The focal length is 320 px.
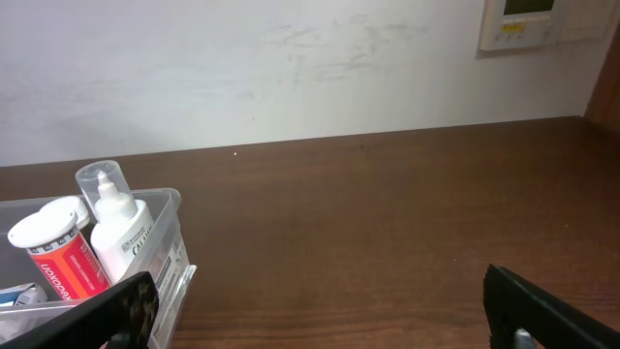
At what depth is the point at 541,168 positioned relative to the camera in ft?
1.521

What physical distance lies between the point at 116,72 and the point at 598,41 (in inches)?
33.74

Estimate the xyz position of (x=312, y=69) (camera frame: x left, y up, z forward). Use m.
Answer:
(-0.009, 0.187, 0.565)

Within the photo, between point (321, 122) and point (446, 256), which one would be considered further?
point (321, 122)

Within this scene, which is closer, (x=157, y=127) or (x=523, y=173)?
(x=523, y=173)

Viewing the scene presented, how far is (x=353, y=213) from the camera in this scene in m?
0.405

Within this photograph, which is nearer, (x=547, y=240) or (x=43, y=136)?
(x=547, y=240)

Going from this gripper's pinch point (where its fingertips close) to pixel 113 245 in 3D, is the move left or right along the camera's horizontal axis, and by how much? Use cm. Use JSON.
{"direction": "left", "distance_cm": 14.8}

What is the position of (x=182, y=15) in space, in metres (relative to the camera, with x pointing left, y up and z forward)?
(0.206, 0.260, 0.515)

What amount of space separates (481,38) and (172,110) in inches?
22.45

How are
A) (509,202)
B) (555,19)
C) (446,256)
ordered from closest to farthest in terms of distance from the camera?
1. (446,256)
2. (509,202)
3. (555,19)

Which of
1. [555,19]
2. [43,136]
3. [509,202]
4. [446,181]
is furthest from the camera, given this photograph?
[43,136]

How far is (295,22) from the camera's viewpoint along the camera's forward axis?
0.528 m

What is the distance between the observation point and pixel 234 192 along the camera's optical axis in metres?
0.472

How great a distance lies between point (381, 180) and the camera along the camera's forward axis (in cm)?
46.9

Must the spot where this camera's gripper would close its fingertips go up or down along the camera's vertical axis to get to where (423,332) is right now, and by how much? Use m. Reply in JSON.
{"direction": "down", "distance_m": 0.096}

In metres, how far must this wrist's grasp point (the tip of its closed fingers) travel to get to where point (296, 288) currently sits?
0.226

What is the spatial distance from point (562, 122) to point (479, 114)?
15.5 cm

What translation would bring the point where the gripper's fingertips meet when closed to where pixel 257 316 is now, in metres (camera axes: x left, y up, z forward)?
(0.045, -0.094, 0.188)

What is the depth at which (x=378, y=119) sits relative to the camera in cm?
61.4

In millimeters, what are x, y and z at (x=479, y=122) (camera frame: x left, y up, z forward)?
(-343, 101, 624)

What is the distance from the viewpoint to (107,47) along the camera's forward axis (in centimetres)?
53.4

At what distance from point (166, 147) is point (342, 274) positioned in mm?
467

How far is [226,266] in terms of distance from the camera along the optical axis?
340 mm

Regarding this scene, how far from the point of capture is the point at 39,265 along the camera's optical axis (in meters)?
0.202

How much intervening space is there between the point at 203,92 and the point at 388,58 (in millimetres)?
341

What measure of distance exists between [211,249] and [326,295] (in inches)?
5.88
